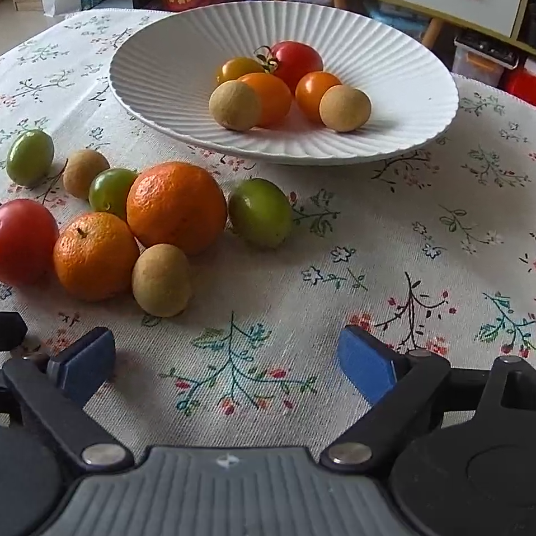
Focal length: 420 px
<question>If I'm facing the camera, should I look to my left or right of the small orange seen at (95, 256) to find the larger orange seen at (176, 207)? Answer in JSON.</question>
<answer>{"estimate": "left"}</answer>
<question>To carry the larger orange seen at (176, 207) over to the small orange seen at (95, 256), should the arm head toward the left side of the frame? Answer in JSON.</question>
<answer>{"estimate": "yes"}</answer>
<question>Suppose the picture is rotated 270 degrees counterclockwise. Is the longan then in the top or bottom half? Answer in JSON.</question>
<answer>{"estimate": "top"}</answer>
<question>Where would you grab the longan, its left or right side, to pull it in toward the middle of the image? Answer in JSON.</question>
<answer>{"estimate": "right"}</answer>
